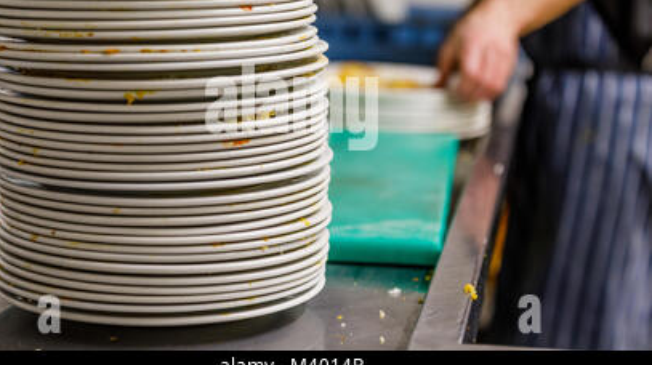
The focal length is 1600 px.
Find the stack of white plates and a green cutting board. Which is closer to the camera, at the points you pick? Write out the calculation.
Stack of white plates: at (404, 101), depth ≈ 205.2 cm
Green cutting board: at (391, 199), depth ≈ 168.7 cm
Comparison: 168.7 < 205.2
Answer: green cutting board
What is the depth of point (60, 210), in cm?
130.7
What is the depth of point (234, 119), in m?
1.293
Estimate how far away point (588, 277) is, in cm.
212.9
